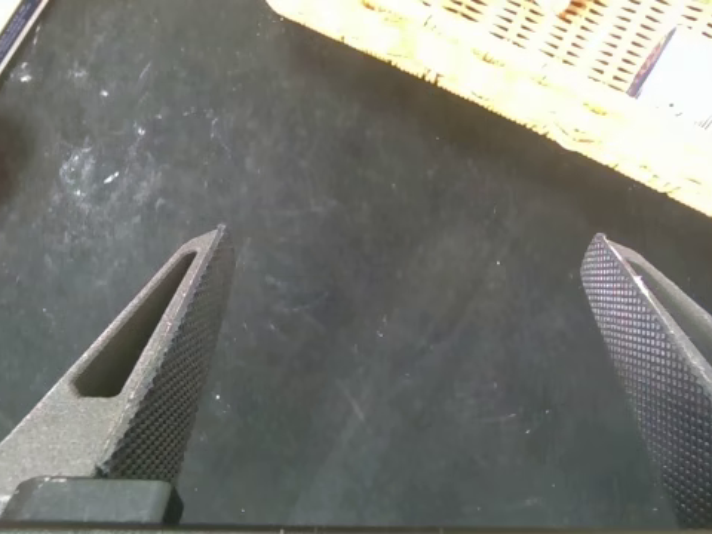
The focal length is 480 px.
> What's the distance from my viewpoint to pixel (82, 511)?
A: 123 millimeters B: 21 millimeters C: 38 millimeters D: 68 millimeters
D: 68 millimeters
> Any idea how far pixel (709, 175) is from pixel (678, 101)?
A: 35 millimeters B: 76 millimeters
A: 35 millimeters
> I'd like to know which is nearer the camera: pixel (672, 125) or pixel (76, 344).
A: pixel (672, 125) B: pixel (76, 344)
A: pixel (672, 125)
